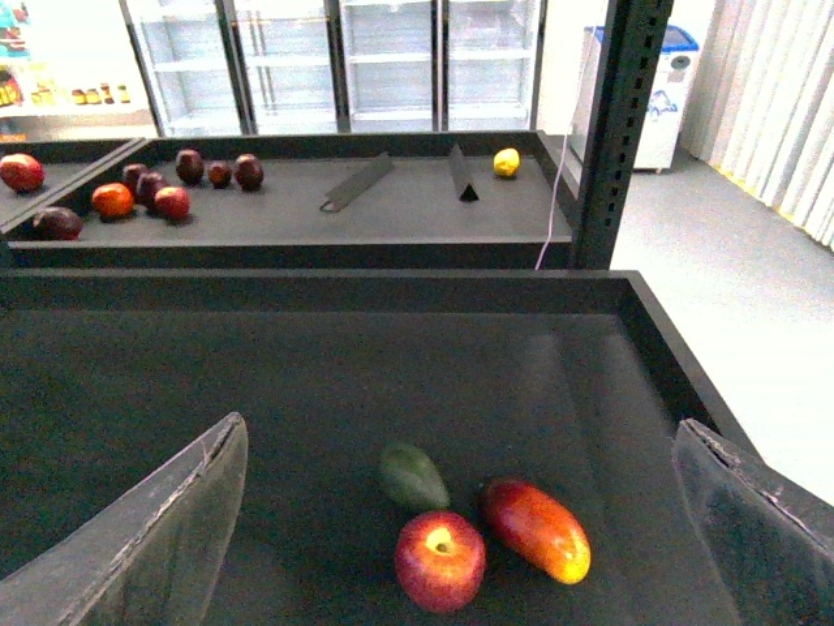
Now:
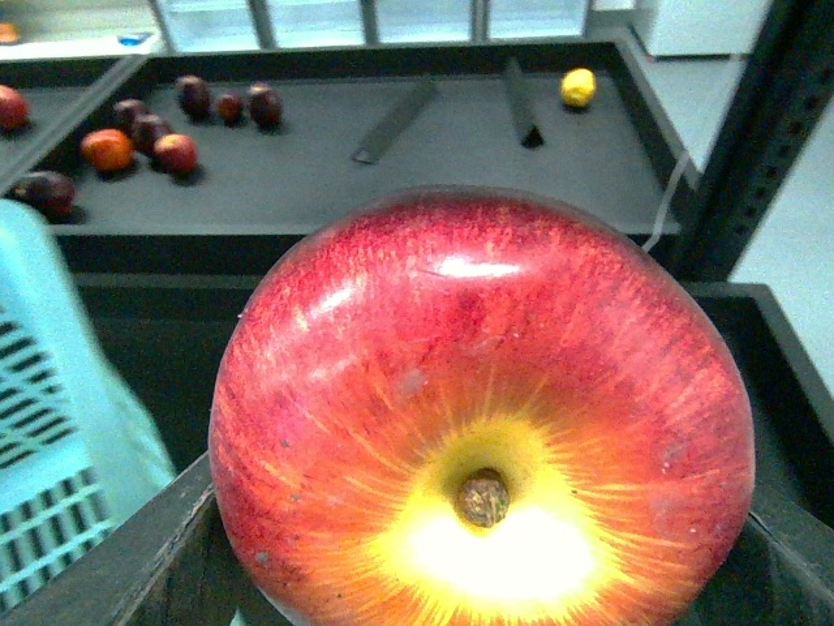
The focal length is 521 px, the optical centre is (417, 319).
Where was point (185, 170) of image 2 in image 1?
[178, 215]
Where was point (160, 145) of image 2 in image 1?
[159, 194]
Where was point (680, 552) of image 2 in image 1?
moved
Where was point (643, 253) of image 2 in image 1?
moved
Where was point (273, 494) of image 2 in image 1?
moved
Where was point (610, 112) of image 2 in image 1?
[532, 181]
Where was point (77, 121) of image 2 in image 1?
[89, 178]
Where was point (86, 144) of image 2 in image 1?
[95, 194]
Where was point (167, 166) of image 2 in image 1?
[163, 211]
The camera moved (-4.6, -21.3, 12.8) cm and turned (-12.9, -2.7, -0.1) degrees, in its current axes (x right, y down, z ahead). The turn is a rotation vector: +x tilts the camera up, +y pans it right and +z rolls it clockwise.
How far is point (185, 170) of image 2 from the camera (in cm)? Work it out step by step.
Match in image 1: (178, 215)
Lens distortion: small
Without the rotation = (178, 215) rotated by (12.9, 2.7, 0.1) degrees = (191, 88)
Parallax in y = 88 - 170 = -82 px
Pixels from centre = 88 - 319 = -231 px
Depth = (focal length * move down - pixels from centre * move ahead) / parallax = (521 * (-21.3) - (-231) * 12.8) / (-82) = (-11097.3 - (-2956.8)) / (-82) = -8140.5 / (-82) = 99.3 cm
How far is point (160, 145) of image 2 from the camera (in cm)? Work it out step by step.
Match in image 1: (159, 194)
Lens distortion: small
Without the rotation = (159, 194) rotated by (12.9, 2.7, 0.1) degrees = (169, 65)
Parallax in y = 65 - 145 = -80 px
Pixels from centre = 65 - 319 = -254 px
Depth = (focal length * move down - pixels from centre * move ahead) / parallax = (521 * (-21.3) - (-254) * 12.8) / (-80) = (-11097.3 - (-3251.2)) / (-80) = -7846.1 / (-80) = 98.1 cm
